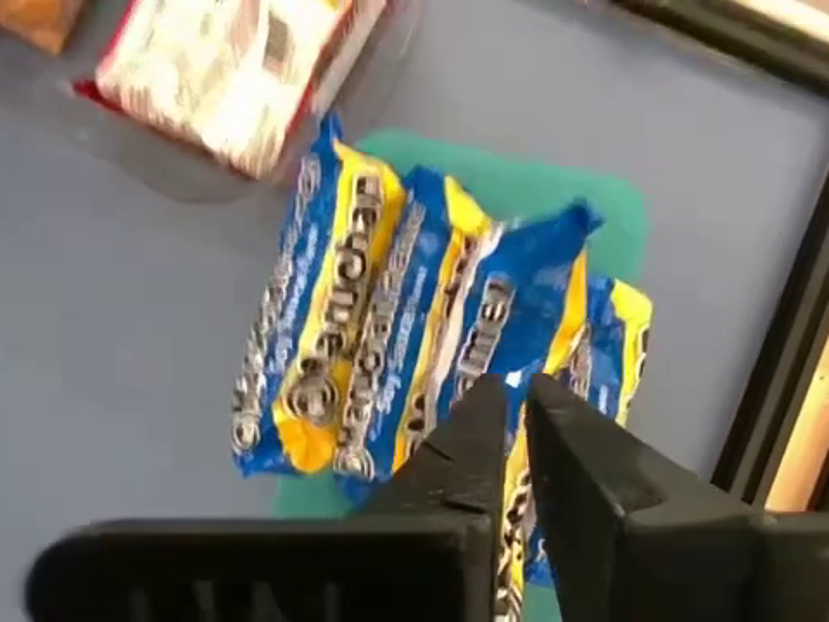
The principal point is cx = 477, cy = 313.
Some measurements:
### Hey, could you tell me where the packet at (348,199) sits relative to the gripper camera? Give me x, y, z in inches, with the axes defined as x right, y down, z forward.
(-1.7, -1.4, 7.5)

